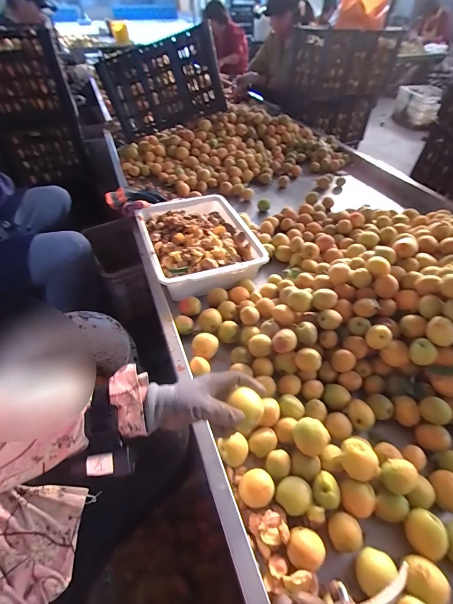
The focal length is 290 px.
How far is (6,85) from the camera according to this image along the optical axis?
3.927 feet

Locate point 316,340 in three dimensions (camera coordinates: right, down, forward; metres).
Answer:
(0.179, 0.077, 0.583)

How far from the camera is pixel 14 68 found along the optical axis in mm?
1175

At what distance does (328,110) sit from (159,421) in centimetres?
195.1

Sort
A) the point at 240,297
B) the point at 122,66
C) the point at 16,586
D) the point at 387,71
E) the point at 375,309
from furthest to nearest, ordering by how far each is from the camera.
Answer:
the point at 387,71 → the point at 122,66 → the point at 240,297 → the point at 375,309 → the point at 16,586

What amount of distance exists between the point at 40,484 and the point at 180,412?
21.5 centimetres

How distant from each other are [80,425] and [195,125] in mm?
1397

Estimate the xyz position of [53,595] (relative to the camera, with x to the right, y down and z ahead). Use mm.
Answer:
(-200, 341, 341)

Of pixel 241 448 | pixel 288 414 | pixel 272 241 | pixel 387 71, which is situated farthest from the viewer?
pixel 387 71

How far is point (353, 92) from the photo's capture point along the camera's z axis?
1.710 metres

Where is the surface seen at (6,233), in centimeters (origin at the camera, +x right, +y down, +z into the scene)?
(-68.7, -21.5, 92.0)

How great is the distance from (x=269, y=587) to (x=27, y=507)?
0.320 metres

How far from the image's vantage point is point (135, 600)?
1.725ft

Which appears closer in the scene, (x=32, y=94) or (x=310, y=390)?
(x=310, y=390)

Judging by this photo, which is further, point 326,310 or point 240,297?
point 240,297

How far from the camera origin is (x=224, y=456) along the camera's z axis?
1.506 feet

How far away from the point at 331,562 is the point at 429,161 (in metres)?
1.513

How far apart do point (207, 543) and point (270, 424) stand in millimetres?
332

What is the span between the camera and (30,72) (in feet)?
3.876

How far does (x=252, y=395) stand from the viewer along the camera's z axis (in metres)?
0.396

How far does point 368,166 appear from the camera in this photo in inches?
51.82

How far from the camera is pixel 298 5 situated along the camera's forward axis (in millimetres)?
1690

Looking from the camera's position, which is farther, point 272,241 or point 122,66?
point 122,66
